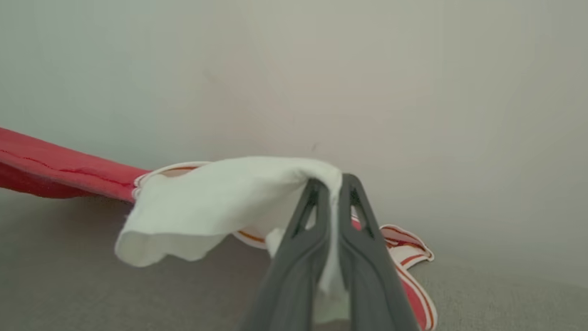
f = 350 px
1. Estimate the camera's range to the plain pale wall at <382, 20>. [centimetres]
38.7 centimetres.
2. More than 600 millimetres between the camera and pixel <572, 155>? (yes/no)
No
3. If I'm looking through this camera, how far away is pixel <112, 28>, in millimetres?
About 577 millimetres from the camera.
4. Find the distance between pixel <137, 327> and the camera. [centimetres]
I'd estimate 26.0 centimetres.
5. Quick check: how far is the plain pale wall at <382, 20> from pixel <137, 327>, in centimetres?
Estimated: 37.0 centimetres.
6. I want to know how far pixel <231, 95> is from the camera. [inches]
The camera is 20.5 inches from pixel <231, 95>.
